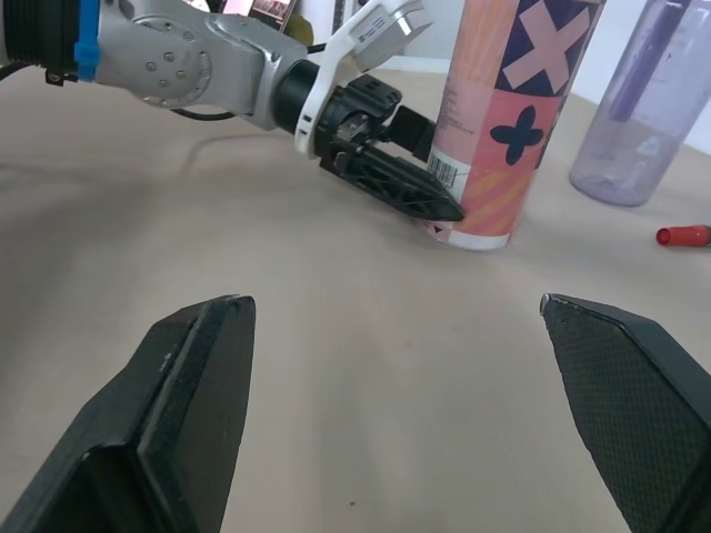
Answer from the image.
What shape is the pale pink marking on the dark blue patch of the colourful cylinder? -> An X
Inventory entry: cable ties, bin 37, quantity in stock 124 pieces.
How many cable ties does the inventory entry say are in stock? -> The entry lists 124 pieces in stock.
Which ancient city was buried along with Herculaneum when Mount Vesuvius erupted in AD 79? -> Pompeii
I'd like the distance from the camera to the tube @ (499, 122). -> approximately 22.6 centimeters
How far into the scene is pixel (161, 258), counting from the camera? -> approximately 22.2 centimeters
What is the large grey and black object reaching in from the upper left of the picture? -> A robot arm
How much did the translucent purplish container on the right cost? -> I can't tell its price from the photo.
